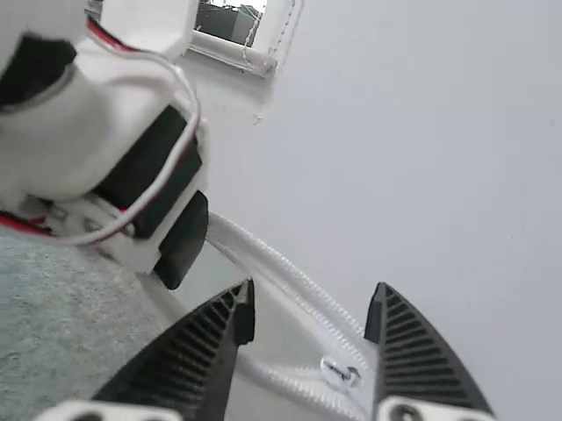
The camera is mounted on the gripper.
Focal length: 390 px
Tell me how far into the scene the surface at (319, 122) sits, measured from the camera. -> 60.9 cm
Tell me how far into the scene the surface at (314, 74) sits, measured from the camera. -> 61.4 cm
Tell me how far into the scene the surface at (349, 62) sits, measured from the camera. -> 57.6 cm
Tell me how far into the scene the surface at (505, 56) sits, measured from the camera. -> 45.0 cm
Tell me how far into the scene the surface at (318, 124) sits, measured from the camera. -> 61.0 cm
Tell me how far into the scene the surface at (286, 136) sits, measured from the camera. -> 64.8 cm
